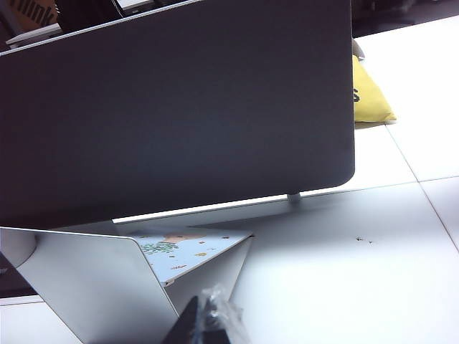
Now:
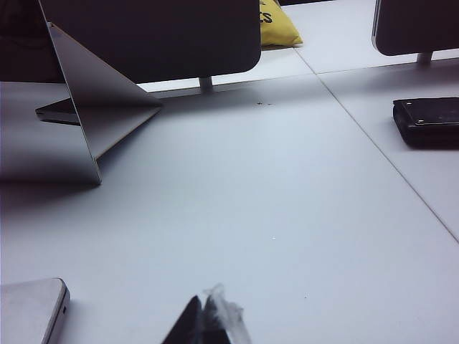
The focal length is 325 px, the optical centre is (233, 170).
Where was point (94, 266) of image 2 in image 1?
out of view
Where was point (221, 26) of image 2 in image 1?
[312, 157]
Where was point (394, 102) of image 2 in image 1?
out of view
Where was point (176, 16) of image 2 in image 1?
[265, 154]
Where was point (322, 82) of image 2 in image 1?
[430, 200]
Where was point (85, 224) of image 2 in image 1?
out of view
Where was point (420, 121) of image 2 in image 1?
out of view
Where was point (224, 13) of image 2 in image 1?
[315, 147]
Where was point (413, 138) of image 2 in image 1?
out of view
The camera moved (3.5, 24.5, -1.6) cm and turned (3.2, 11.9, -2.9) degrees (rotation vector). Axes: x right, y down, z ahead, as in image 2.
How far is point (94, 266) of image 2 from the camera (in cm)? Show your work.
Same point in image 1: out of view, so can't triangulate
Estimated depth: about 27.7 cm
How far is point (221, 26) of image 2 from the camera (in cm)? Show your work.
Same point in image 1: (312, 157)
Lens distortion: small
With the camera's turn undone = (312, 157) rotated by (-3.2, -11.9, 2.9) degrees = (243, 178)
Disparity in y = 178 - 26 = 152 px
Pixels from centre = 178 - 170 = 8 px
Depth = (focal length * move down - pixels from centre * move ahead) / disparity = (325 * 24.5 - 8 * (-1.6)) / 152 = (7962.5 - (-12.8)) / 152 = 7975.3 / 152 = 52.5 cm
